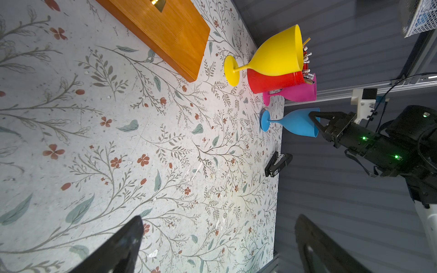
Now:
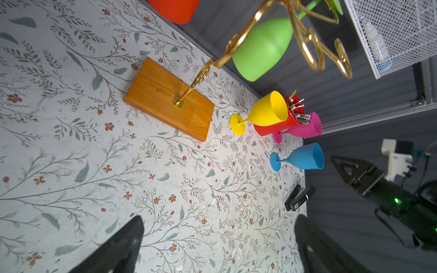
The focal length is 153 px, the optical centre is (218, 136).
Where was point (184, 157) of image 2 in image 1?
[163, 100]
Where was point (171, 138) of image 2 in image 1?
[142, 63]
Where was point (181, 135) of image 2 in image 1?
[158, 62]
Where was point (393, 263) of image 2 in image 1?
[344, 220]
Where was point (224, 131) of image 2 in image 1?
[217, 75]
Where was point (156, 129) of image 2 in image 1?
[114, 37]
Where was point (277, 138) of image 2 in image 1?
[266, 99]
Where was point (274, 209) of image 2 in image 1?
[256, 175]
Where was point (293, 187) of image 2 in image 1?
[272, 153]
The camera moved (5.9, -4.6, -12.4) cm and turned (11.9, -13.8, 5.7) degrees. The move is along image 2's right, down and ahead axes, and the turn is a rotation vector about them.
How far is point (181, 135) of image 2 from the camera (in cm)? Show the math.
Same point in image 1: (158, 62)
Lens distortion: small, but non-square pixels can throw off triangulation
Depth by eye: about 40.7 cm
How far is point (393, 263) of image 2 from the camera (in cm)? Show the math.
Same point in image 1: (344, 220)
Lens distortion: small, but non-square pixels can throw off triangulation
Depth by eye: about 52.1 cm
